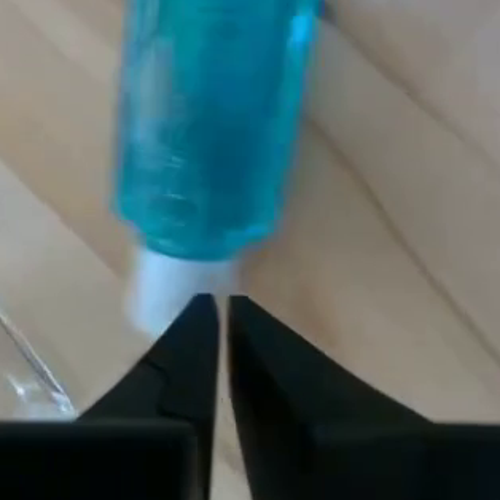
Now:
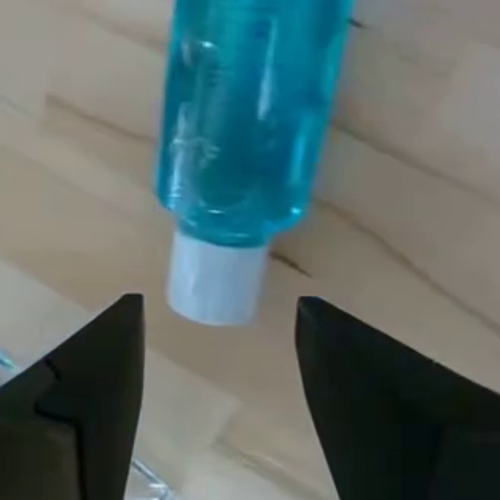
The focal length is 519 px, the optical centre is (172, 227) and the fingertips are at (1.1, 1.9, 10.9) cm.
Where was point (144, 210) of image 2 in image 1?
[108, 77]
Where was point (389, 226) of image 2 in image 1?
[368, 164]
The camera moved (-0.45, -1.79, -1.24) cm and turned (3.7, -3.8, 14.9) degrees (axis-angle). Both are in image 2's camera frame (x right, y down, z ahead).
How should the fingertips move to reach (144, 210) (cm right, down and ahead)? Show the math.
Same point in image 1: (108, 77)
Lens distortion: small
With the camera's turn undone = (108, 77) rotated by (-3.7, 3.8, -14.9) degrees = (112, 130)
Shift in y = 130 - 210 = -80 px
Pixels from centre = 130 - 227 = -97 px
Depth = (focal length × move down - pixels from centre × move ahead) / shift = (519 × (-1.79) - (-97) × (-1.24)) / (-80) = (-929.01 - 120.28) / (-80) = -1049.29 / (-80) = 13.1 cm
Right of the camera = (x - centre x) × depth / focal length = (144 - 172) × 13.1 / 519 = -0.7 cm
Down from the camera = (y - centre y) × depth / focal length = (210 - 227) × 13.1 / 519 = -0.4 cm
From the fingertips = (right, down, depth) - fingertips = (-0.7, -0.4, 13.1) - (1.1, 1.9, 10.9) = (-1.8, -2.3, 2.2) cm
If I closed now, would that point be between the fingertips? no
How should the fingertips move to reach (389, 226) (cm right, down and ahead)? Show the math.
Same point in image 1: (368, 164)
Lens distortion: small
With the camera's turn undone = (368, 164) rotated by (-3.7, 3.8, -14.9) degrees = (387, 143)
Shift in y = 143 - 226 = -83 px
Pixels from centre = 143 - 227 = -84 px
Depth = (focal length × move down - pixels from centre × move ahead) / shift = (519 × (-1.79) - (-84) × (-1.24)) / (-83) = (-929.01 - 104.16) / (-83) = -1033.17 / (-83) = 12.4 cm
Right of the camera = (x - centre x) × depth / focal length = (389 - 172) × 12.4 / 519 = 5.2 cm
Down from the camera = (y - centre y) × depth / focal length = (226 - 227) × 12.4 / 519 = 0.0 cm
From the fingertips = (right, down, depth) - fingertips = (5.2, 0.0, 12.4) - (1.1, 1.9, 10.9) = (4.1, -1.9, 1.5) cm
If I closed now, would that point be between the fingertips? no
